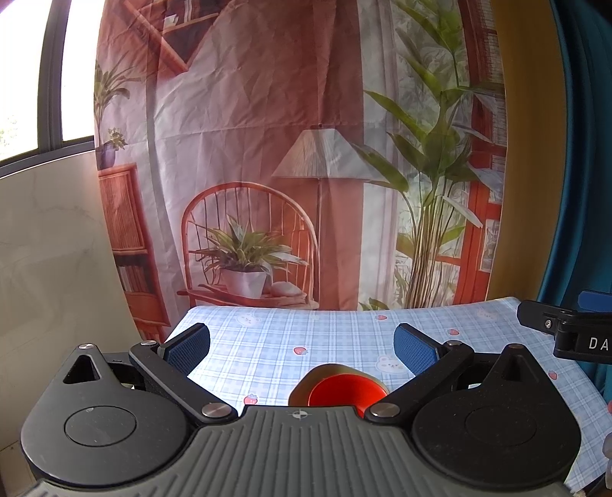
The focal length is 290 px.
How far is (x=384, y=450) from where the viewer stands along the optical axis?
0.047 m

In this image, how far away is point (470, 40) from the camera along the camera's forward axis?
485mm

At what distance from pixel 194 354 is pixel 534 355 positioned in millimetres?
715

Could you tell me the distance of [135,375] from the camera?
8.6cm

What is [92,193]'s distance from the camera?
2.931 ft

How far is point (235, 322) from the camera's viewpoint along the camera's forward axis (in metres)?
0.707

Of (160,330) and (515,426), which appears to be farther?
(160,330)

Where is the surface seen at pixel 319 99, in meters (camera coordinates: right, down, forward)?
(0.048, -0.390, 0.628)

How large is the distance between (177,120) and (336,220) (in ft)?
1.757

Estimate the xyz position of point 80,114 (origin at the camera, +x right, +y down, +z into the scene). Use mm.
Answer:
(-941, -615, 840)

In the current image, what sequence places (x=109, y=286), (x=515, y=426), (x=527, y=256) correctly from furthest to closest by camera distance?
(x=109, y=286), (x=527, y=256), (x=515, y=426)

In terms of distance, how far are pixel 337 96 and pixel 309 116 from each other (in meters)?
0.089

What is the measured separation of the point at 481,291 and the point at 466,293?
0.050m

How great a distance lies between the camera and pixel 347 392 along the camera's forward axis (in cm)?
42.0

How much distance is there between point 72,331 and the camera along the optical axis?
0.884m

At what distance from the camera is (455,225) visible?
69.2cm

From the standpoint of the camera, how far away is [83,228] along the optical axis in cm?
90.1

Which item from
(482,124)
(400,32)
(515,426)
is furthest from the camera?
(482,124)

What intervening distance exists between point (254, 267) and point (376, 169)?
1.431 feet

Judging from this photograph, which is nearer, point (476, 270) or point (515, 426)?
point (515, 426)

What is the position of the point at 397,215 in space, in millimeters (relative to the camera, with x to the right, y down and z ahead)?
(256, -113, 716)

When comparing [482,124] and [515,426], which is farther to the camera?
[482,124]

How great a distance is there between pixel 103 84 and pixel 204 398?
3.566ft
